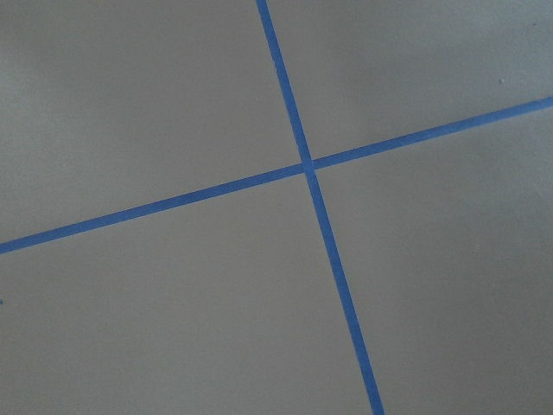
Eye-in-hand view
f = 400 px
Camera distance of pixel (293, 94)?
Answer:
40.1 centimetres
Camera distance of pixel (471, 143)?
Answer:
39.0 centimetres
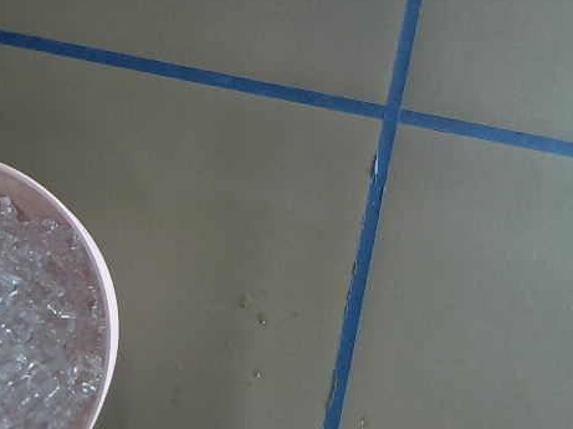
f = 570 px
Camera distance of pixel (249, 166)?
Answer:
40.1 centimetres
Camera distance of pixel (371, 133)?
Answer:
40.3 centimetres
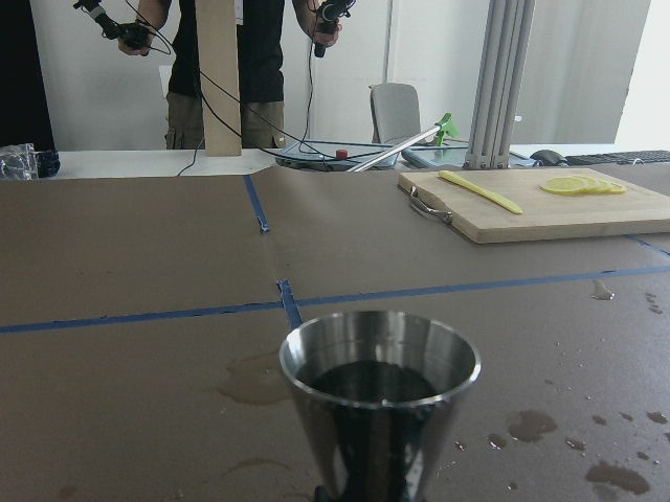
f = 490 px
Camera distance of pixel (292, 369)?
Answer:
17.8 centimetres
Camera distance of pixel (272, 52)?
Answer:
160.9 centimetres
